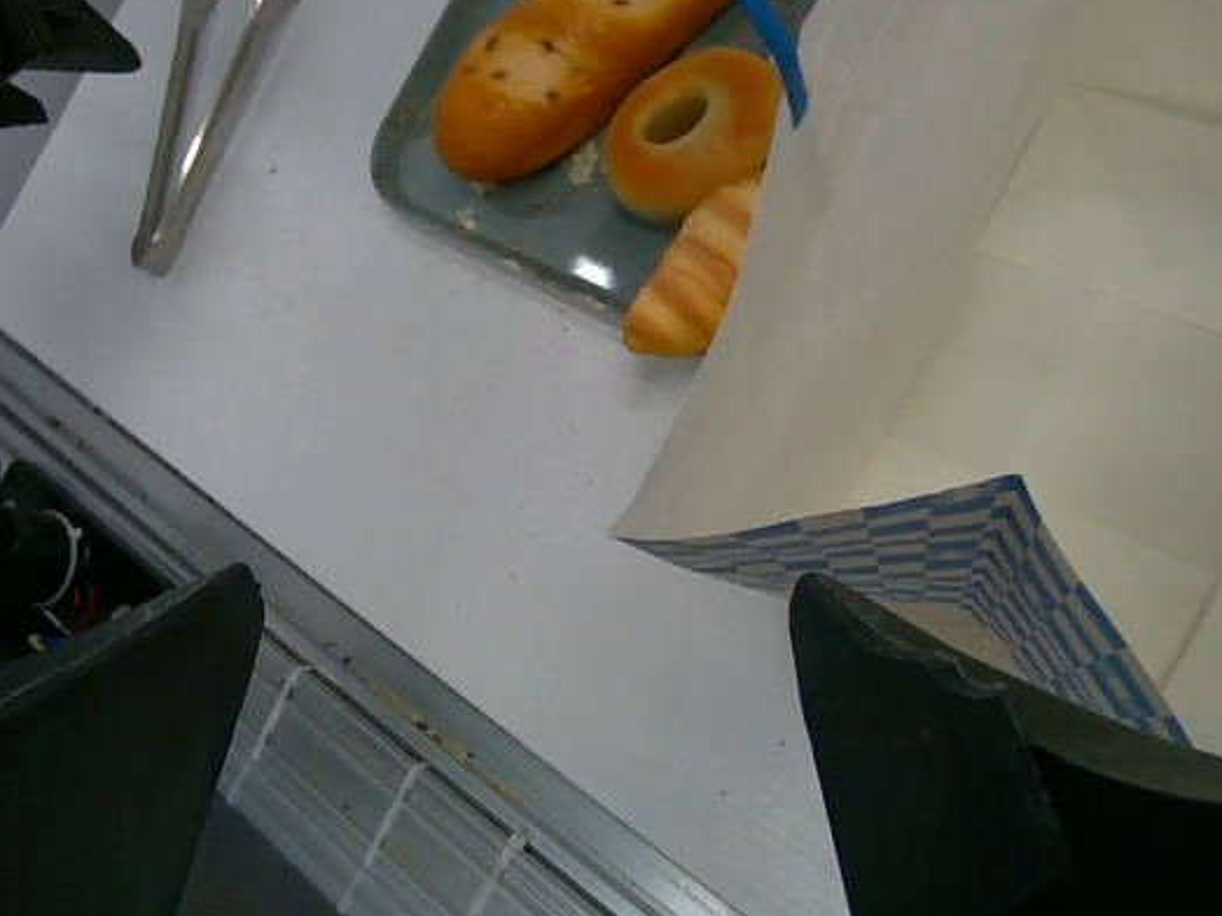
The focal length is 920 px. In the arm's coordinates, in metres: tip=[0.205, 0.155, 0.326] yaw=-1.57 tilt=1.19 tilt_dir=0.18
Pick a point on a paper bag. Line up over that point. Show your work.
Paper bag: at (998, 396)
Going straight down, the gripper lands at: (818, 684)
Gap right in the picture ≈ 0.089 m
Gap up in the picture ≈ 0.126 m
Picture right, in the arm's axes = (cos(yaw), sin(yaw)) = (cos(-1.57), sin(-1.57)) = (0.001, -1.000)
Picture up, in the arm's axes = (-sin(yaw), cos(yaw)) = (1.000, 0.001)
Move = gap right × picture right + gap up × picture up = 0.089 × (0.001, -1.000) + 0.126 × (1.000, 0.001) = (0.126, -0.089) m
New position = tip + move = (0.205, 0.155) + (0.126, -0.089) = (0.331, 0.066) m
Distance to move = √(0.126² + (-0.089)²) = 0.154 m
Already lined up (within 0.02 m)? 0.154 ≥ 0.02, so no
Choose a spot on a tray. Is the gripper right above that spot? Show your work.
Tray: at (552, 225)
Going straight down, the gripper lands at: (818, 684)
Gap right in the picture ≈ -0.130 m
Gap up in the picture ≈ 0.258 m
Picture right, in the arm's axes = (cos(yaw), sin(yaw)) = (cos(-1.57), sin(-1.57)) = (0.001, -1.000)
Picture up, in the arm's axes = (-sin(yaw), cos(yaw)) = (1.000, 0.001)
Move = gap right × picture right + gap up × picture up = -0.130 × (0.001, -1.000) + 0.258 × (1.000, 0.001) = (0.258, 0.130) m
New position = tip + move = (0.205, 0.155) + (0.258, 0.130) = (0.463, 0.285) m
Distance to move = √(0.258² + 0.130²) = 0.289 m
Lined up (within 0.02 m)? 0.289 ≥ 0.02, so no
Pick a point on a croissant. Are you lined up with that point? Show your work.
Croissant: at (678, 309)
Going straight down, the gripper lands at: (818, 684)
Gap right in the picture ≈ -0.045 m
Gap up in the picture ≈ 0.171 m
Picture right, in the arm's axes = (cos(yaw), sin(yaw)) = (cos(-1.57), sin(-1.57)) = (0.001, -1.000)
Picture up, in the arm's axes = (-sin(yaw), cos(yaw)) = (1.000, 0.001)
Move = gap right × picture right + gap up × picture up = -0.045 × (0.001, -1.000) + 0.171 × (1.000, 0.001) = (0.171, 0.045) m
New position = tip + move = (0.205, 0.155) + (0.171, 0.045) = (0.376, 0.200) m
Distance to move = √(0.171² + 0.045²) = 0.177 m
Lined up (within 0.02 m)? 0.177 ≥ 0.02, so no
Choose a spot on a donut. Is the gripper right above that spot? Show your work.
Donut: at (692, 132)
Going straight down, the gripper lands at: (818, 684)
Gap right in the picture ≈ -0.036 m
Gap up in the picture ≈ 0.268 m
Picture right, in the arm's axes = (cos(yaw), sin(yaw)) = (cos(-1.57), sin(-1.57)) = (0.001, -1.000)
Picture up, in the arm's axes = (-sin(yaw), cos(yaw)) = (1.000, 0.001)
Move = gap right × picture right + gap up × picture up = -0.036 × (0.001, -1.000) + 0.268 × (1.000, 0.001) = (0.268, 0.036) m
New position = tip + move = (0.205, 0.155) + (0.268, 0.036) = (0.473, 0.191) m
Distance to move = √(0.268² + 0.036²) = 0.270 m
Lined up (within 0.02 m)? 0.270 ≥ 0.02, so no
